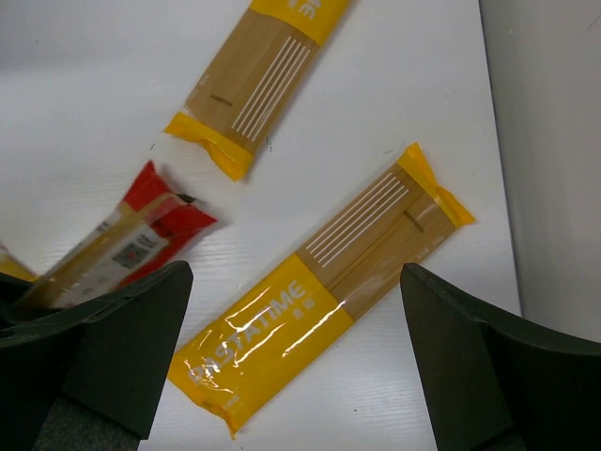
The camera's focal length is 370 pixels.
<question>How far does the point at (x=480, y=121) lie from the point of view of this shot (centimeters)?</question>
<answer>36.9</answer>
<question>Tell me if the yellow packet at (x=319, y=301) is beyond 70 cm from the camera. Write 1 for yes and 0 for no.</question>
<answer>0</answer>
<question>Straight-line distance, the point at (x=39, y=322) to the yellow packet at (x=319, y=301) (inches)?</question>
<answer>10.3</answer>
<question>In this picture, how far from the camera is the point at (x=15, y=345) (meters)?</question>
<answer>0.066</answer>
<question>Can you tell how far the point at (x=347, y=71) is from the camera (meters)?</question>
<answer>0.374</answer>
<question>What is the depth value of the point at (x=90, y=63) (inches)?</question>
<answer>14.9</answer>
